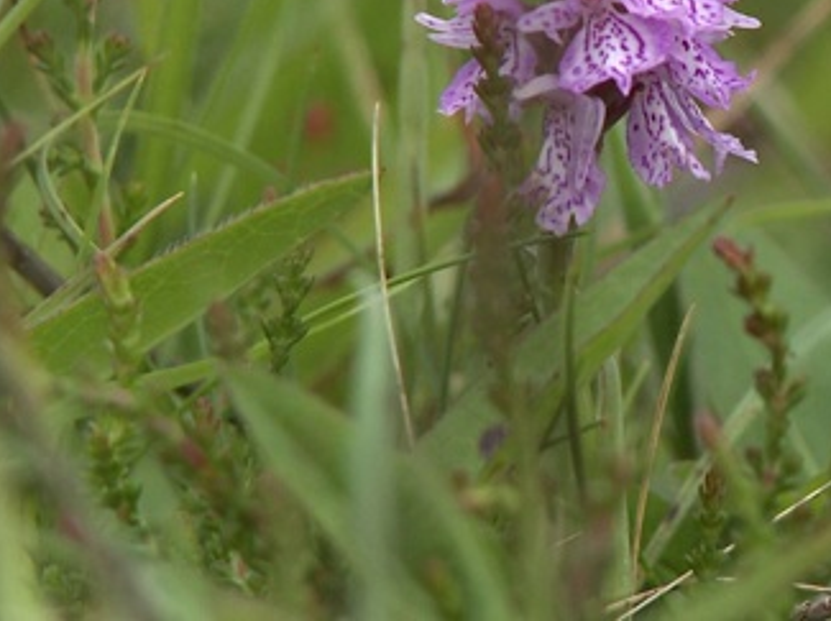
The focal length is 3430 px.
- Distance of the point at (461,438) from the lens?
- 314 mm.
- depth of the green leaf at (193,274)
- 321 mm.
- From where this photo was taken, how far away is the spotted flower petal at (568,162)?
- 310 mm.
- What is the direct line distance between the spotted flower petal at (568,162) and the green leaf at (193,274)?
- 39 mm.
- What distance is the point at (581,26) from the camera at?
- 310 mm.
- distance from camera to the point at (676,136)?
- 313 mm.
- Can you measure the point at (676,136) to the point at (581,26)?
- 13 mm.
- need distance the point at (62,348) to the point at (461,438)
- 39 mm.
